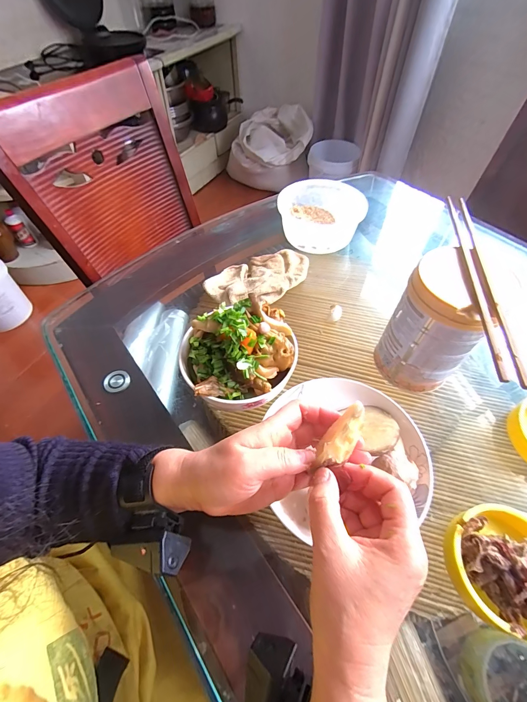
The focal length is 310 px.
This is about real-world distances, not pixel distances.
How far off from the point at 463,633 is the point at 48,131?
99.4 centimetres

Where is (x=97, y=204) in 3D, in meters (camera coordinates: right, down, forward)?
(-0.376, -0.332, 0.699)

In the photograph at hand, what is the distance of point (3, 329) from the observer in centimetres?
140.5

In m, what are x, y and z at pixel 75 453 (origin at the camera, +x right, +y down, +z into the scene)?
(-0.188, 0.103, 0.309)

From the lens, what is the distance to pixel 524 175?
2.479 feet

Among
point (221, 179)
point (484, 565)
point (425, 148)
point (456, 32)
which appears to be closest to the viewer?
point (484, 565)

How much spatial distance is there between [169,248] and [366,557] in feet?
1.95

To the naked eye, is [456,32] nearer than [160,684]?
No

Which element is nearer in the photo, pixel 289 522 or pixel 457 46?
pixel 289 522

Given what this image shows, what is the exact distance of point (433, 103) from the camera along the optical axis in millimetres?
1374

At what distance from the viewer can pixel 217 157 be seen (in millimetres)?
2056

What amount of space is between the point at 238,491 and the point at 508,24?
1.81 metres

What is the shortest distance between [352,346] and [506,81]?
1.48 metres

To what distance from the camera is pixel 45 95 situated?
0.57 meters

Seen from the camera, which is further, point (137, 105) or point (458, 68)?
point (458, 68)

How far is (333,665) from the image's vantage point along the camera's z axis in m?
0.18

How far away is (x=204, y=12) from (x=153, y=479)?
2585 mm

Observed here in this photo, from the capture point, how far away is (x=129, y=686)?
366mm

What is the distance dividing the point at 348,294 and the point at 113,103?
630 mm

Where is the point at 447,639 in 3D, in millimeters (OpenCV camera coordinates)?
(214, 337, 360)

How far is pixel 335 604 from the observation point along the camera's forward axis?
18.7cm

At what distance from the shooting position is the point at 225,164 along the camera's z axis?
2.14 m

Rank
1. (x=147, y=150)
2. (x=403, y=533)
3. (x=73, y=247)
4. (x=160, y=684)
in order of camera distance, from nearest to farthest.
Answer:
(x=403, y=533) → (x=160, y=684) → (x=73, y=247) → (x=147, y=150)
